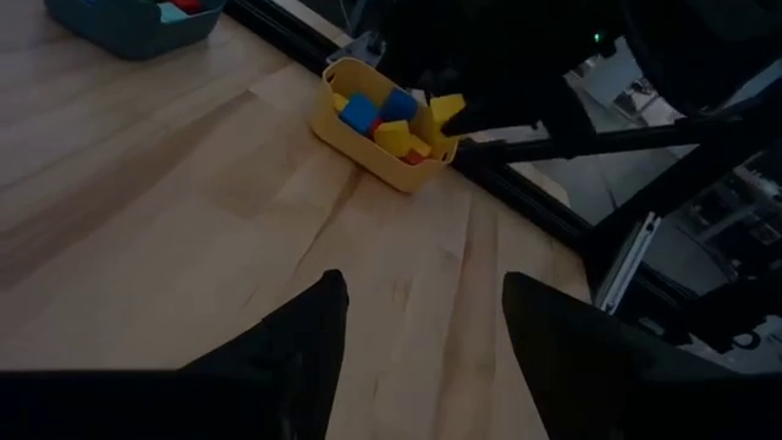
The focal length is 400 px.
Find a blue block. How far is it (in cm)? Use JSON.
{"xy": [400, 105], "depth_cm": 43.5}
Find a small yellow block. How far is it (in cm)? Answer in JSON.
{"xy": [340, 102], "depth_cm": 40.6}
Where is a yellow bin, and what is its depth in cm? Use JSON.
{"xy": [351, 77], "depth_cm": 44.7}
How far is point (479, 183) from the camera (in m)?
0.53
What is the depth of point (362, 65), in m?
0.45
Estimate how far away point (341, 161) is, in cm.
40.5
